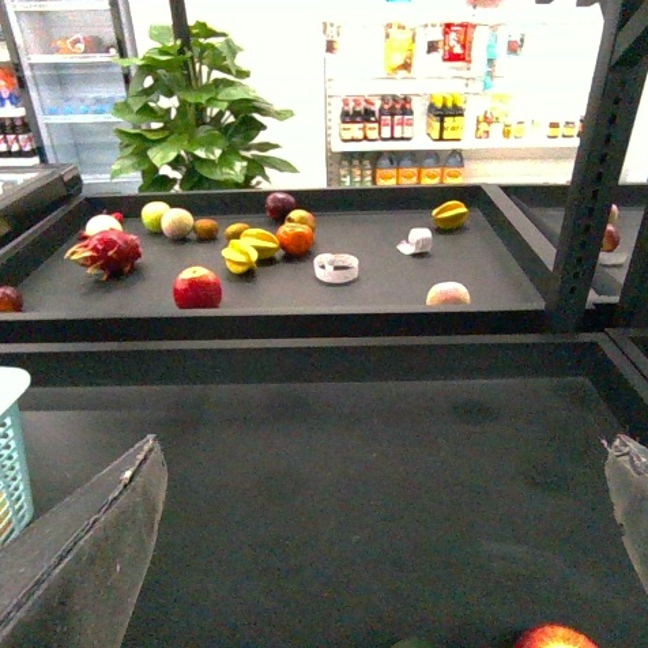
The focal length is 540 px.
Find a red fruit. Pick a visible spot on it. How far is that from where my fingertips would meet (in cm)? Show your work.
Where the fingertips would meet: pixel (372, 449), depth ~ 10.0 cm
Red fruit: pixel (109, 252), depth ~ 119.3 cm
Ahead = object depth - fingertip depth = 119.3 - 10.0 = 109.3 cm
Right of the fingertips ~ -49.4 cm
Down from the fingertips ~ -18.9 cm
Distance = sqrt(ahead**2 + right**2 + down**2) = sqrt(109.3**2 + (-49.4)**2 + (-18.9)**2) = 121.4 cm
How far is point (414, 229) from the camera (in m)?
1.362
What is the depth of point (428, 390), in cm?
84.8
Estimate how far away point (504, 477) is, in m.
0.689
